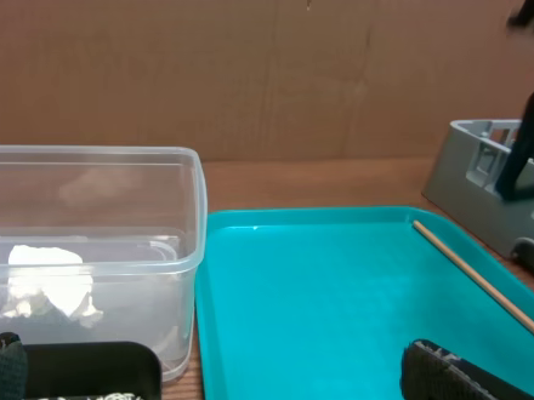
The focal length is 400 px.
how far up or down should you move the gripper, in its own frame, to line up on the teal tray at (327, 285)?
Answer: Move the gripper 5.9 inches down.
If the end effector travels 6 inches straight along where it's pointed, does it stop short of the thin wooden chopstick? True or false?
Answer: true
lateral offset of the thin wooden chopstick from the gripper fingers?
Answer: 10.3 inches to the right, approximately.
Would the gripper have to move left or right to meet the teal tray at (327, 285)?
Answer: That's right.
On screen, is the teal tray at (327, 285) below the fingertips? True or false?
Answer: False.
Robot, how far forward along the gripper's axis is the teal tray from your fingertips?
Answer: Approximately 9.2 inches.
